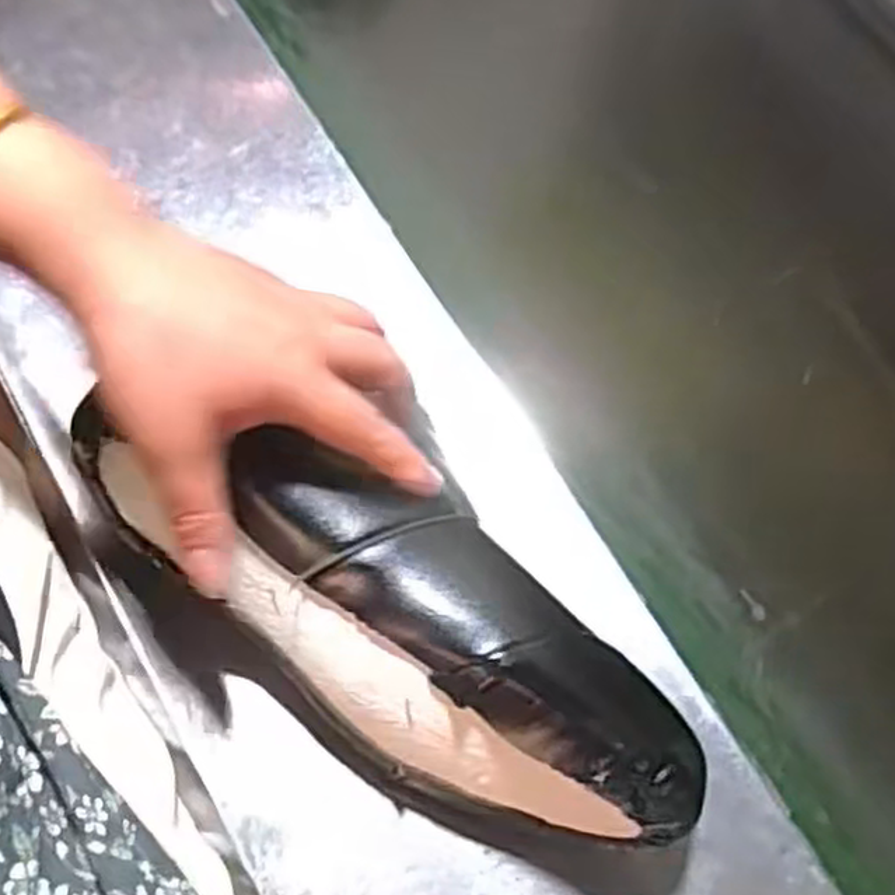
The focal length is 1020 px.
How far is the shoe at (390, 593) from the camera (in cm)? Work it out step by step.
Edges: (77, 409), (690, 834)
True size parallel to the image plane ~ 30.8 cm
Size in pixels = sqrt((690 - 77)**2 + (834 - 409)**2) = 746 px
Depth = focal length * true size / size in pixels = 1020 * 30.8 / 746 = 42.1 cm
